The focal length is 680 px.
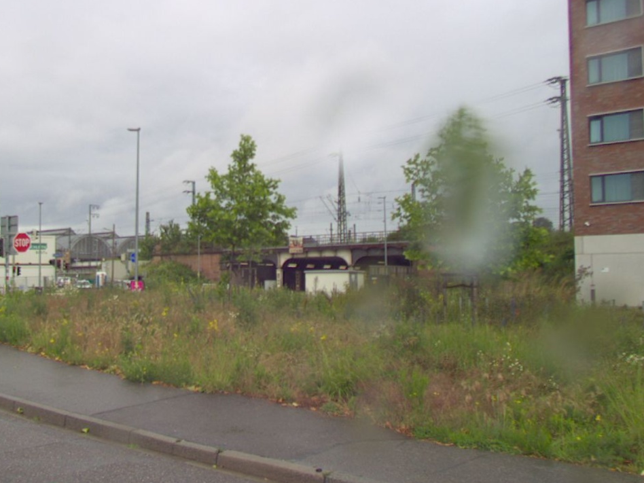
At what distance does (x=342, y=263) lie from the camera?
7678 centimetres

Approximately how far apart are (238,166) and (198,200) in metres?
1.93

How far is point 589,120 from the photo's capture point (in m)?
38.1

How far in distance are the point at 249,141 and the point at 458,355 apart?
15869 millimetres

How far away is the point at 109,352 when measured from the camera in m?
10.4

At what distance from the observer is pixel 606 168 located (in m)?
37.4

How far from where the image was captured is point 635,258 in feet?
120

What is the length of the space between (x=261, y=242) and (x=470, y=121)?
8.62 meters

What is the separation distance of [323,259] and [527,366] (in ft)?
180

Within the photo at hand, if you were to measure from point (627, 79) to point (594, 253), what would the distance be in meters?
8.50

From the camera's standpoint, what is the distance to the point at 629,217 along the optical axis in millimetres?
36802

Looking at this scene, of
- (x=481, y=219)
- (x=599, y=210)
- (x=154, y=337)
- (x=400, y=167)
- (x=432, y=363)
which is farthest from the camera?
(x=599, y=210)

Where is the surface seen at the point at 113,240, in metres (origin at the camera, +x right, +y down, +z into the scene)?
(-23.30, -0.06, 72.91)

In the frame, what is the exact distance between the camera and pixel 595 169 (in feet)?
124

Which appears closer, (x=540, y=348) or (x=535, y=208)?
(x=540, y=348)

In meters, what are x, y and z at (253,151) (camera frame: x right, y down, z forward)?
(-2.51, -3.15, 24.51)

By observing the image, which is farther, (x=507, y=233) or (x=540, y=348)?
(x=507, y=233)

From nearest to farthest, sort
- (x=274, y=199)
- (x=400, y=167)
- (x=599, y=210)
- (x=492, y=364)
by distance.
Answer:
1. (x=492, y=364)
2. (x=400, y=167)
3. (x=274, y=199)
4. (x=599, y=210)

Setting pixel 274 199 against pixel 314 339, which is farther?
pixel 274 199

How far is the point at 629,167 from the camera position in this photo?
36.9m

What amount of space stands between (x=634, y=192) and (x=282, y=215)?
2095 cm

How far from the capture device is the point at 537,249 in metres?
16.0

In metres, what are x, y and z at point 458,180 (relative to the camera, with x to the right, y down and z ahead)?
(3.10, -1.40, 16.81)
